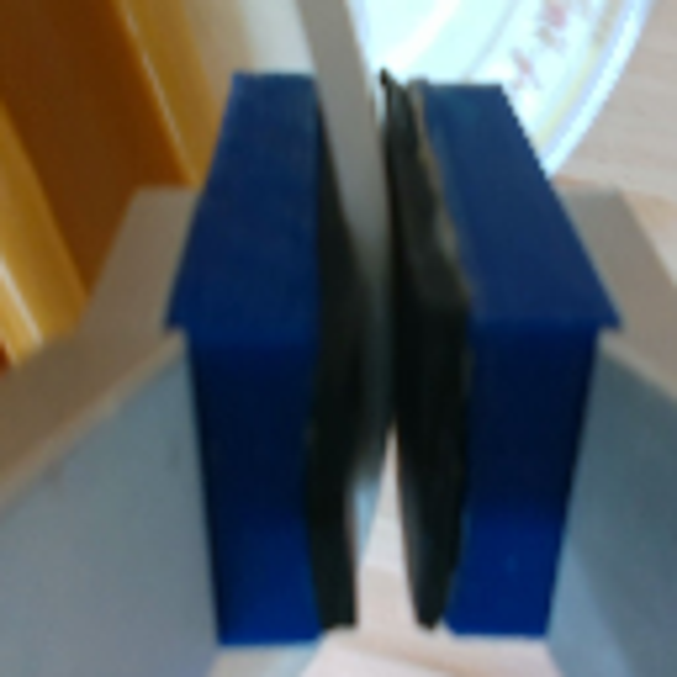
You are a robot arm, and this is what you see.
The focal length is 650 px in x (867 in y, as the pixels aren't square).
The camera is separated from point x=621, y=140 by 238 millimeters.
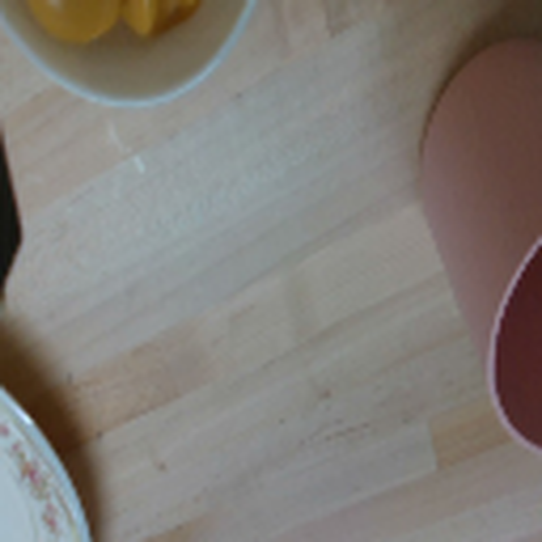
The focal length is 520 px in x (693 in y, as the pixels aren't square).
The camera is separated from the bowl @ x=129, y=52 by 190 millimeters.
